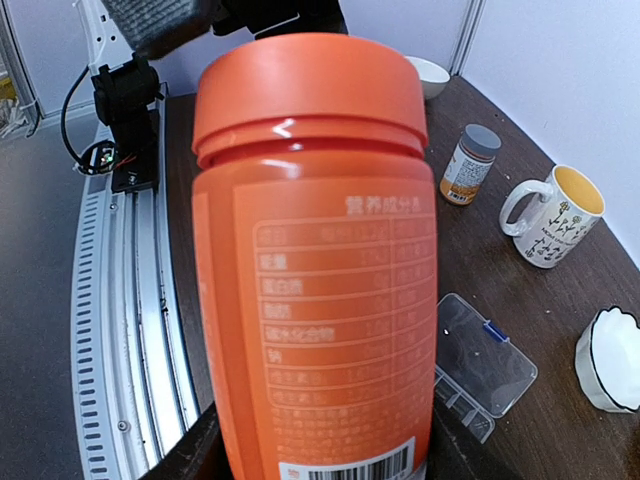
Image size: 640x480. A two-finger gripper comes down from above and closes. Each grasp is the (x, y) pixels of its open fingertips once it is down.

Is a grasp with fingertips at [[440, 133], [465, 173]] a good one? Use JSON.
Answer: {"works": false, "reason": "slips"}

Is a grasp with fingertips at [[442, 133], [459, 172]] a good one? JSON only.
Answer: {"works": false, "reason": "slips"}

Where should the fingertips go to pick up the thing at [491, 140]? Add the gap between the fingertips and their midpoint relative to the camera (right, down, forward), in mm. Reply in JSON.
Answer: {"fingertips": [[451, 141], [499, 167]], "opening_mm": 73, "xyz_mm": [197, -109, 407]}

